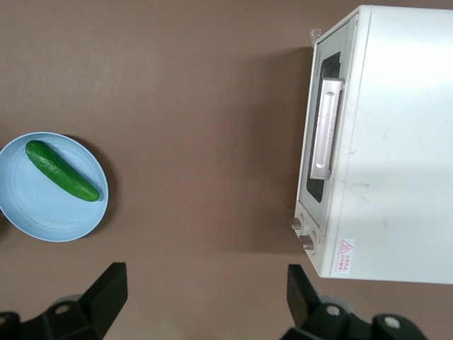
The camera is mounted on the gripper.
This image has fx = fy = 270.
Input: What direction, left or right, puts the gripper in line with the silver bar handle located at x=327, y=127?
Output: I'm going with right.
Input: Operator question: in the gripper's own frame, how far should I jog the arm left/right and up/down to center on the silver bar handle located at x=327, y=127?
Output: Move 13.6 centimeters to the right and 8.2 centimeters up.
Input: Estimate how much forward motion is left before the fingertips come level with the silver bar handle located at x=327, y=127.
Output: 21.2 centimeters along the approach axis.
